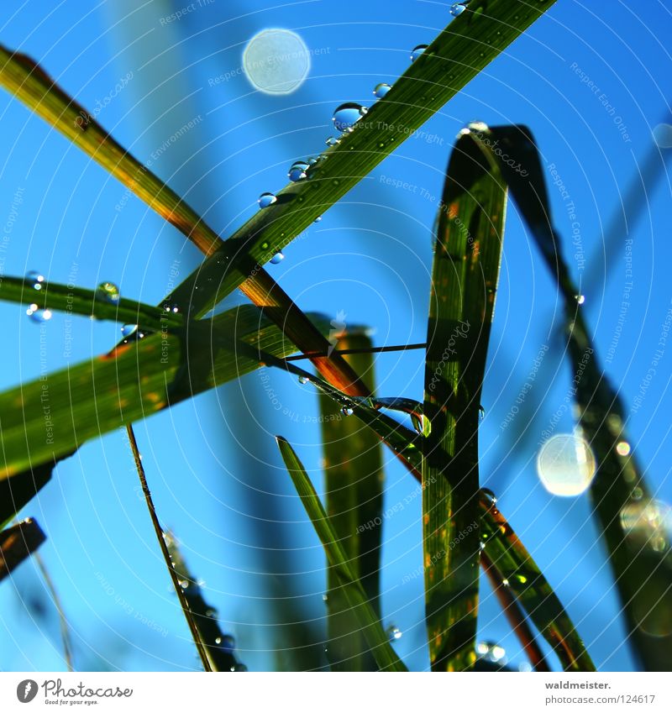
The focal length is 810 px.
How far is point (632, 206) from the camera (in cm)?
8.5
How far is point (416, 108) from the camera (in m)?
0.08
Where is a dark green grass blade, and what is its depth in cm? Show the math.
Location: (460, 395)
Opposite edges: (443, 668), (473, 134)
Apparent size = √((473 − 443)² + (668 − 134)²) = 535 px
Real size ≈ 5.0 cm
Distance = focal length × real size / apparent size = 810 × 5.0 / 535 = 7.6 cm
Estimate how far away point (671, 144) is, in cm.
8.5
